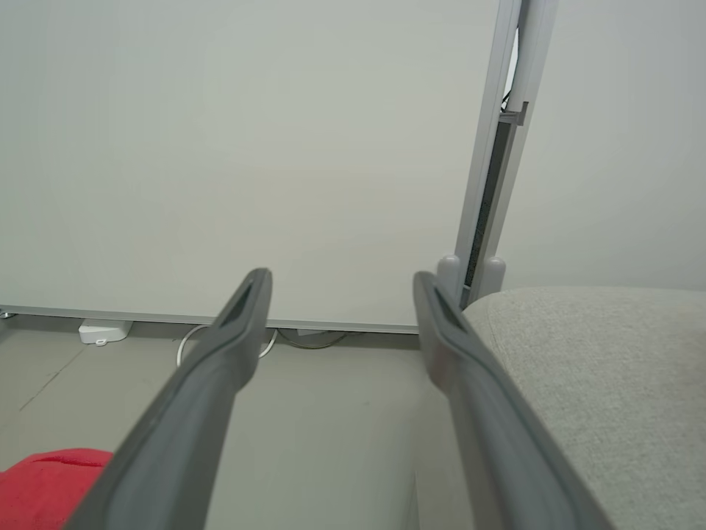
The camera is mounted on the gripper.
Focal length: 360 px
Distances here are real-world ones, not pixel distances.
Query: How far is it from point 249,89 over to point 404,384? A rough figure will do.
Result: 58 cm
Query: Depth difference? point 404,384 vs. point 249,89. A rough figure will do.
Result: 17 cm
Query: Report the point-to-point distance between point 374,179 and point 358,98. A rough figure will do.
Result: 12 cm
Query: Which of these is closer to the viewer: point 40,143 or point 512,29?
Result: point 512,29
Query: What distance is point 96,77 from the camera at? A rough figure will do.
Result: 52 cm
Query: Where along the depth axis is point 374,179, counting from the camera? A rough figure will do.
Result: 59 cm
